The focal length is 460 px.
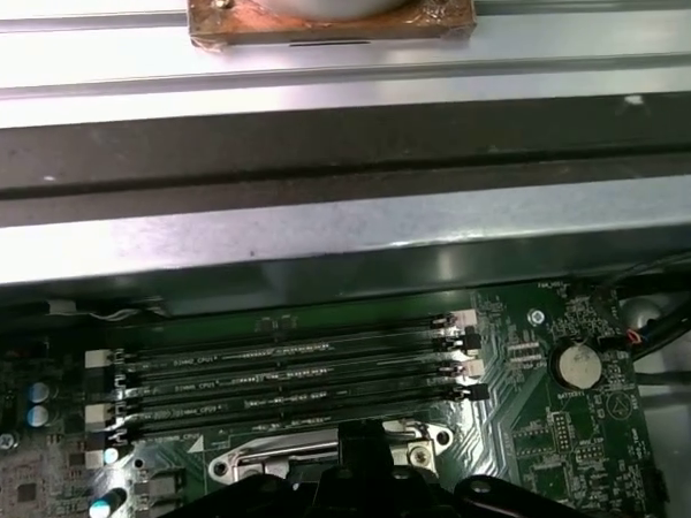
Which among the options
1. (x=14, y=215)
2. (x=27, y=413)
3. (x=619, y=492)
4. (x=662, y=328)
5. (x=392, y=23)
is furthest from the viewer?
(x=392, y=23)

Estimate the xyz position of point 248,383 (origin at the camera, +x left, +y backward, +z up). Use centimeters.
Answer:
(4.1, -19.1, -5.2)

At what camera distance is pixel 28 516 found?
0.566ft

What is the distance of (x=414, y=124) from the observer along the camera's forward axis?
0.058m

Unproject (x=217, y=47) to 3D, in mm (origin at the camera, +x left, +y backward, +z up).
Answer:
(68, -242, 113)

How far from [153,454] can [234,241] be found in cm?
16.5

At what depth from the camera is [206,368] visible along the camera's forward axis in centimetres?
19.0

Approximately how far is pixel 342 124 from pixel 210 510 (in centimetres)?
8.2

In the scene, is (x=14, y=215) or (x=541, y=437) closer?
(x=14, y=215)

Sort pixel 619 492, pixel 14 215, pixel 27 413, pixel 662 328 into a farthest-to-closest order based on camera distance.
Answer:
pixel 662 328, pixel 619 492, pixel 27 413, pixel 14 215

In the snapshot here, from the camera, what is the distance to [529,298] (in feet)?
0.702

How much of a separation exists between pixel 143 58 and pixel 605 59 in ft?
0.863

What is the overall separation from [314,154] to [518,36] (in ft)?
0.866

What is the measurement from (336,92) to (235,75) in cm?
5.5

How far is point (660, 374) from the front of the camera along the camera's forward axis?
0.230 m

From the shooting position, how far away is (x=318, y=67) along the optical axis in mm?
250

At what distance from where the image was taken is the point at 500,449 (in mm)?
198

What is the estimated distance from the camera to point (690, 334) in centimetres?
23.8

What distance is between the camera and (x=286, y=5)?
0.784 feet

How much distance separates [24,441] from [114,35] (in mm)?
202

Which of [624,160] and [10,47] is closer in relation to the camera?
[624,160]

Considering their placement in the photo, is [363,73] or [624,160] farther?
[363,73]

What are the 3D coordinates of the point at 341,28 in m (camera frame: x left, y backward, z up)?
(0.002, -0.247, 0.125)
